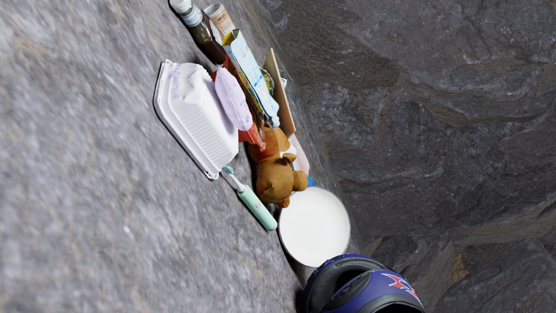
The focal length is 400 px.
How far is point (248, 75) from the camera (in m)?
0.740
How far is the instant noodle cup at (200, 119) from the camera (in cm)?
62.5
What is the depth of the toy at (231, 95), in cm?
63.1
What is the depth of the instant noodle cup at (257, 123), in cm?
79.7
